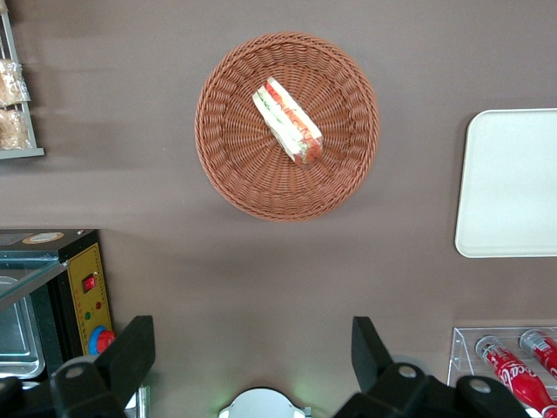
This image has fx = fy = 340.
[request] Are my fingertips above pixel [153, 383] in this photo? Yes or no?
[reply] Yes.
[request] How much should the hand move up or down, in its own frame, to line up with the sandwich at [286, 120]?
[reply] 131 mm up.
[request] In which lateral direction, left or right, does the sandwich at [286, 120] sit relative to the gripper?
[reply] Right.
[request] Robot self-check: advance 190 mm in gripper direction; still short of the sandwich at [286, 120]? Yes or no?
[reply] Yes.
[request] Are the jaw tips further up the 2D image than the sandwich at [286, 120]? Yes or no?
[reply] No.
